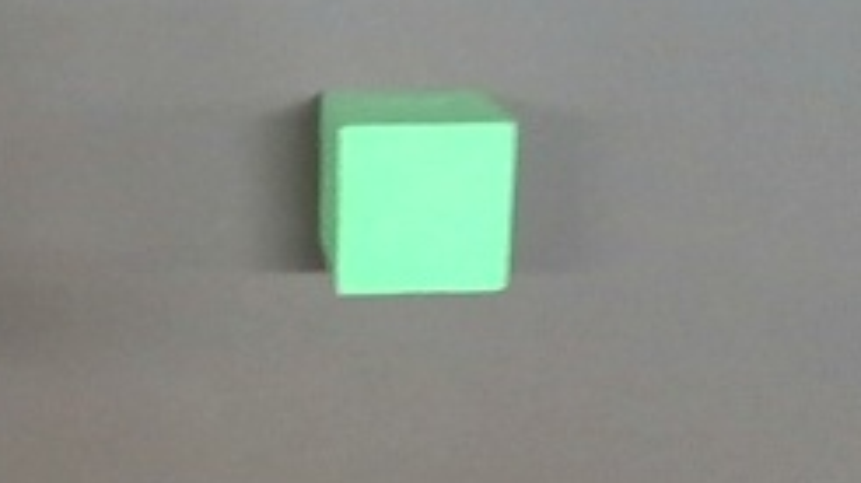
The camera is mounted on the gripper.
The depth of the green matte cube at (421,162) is 18.3 in.
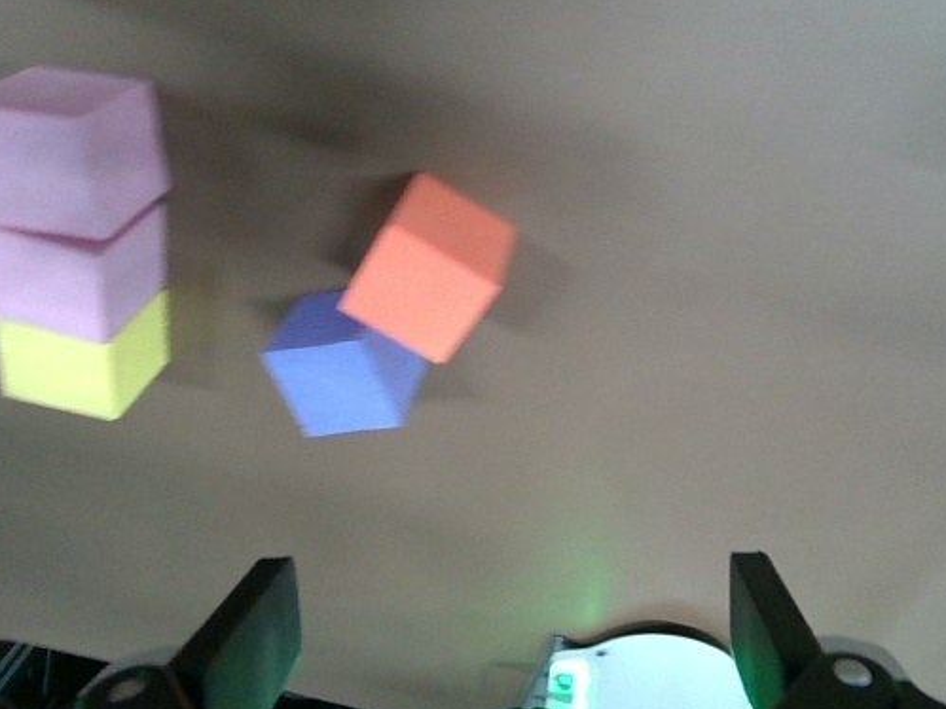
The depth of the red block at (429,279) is 14.0 in.
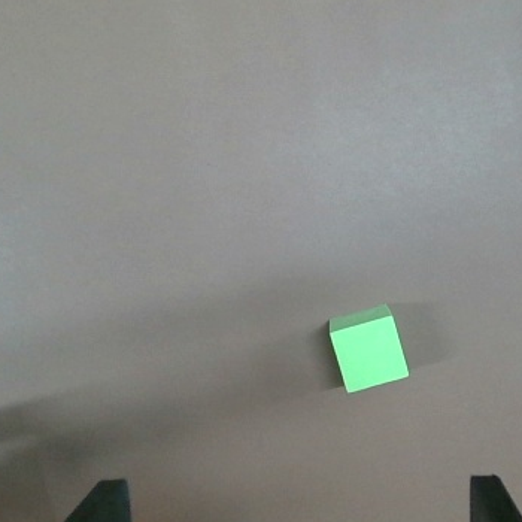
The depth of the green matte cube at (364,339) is 21.1 in.
